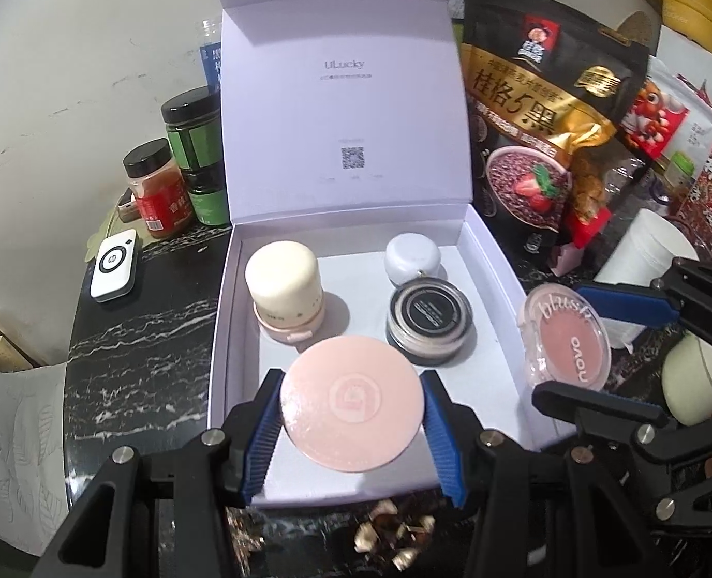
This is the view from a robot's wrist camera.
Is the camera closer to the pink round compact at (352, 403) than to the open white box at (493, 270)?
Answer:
Yep
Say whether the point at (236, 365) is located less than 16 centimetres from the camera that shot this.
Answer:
Nope
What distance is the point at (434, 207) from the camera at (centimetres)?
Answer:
It's roughly 28 centimetres from the lens.
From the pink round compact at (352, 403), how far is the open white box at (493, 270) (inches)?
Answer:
Looks like 8 inches.
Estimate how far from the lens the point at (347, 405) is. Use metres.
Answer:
Roughly 0.10 metres from the viewpoint.
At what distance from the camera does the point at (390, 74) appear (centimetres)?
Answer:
24 centimetres.
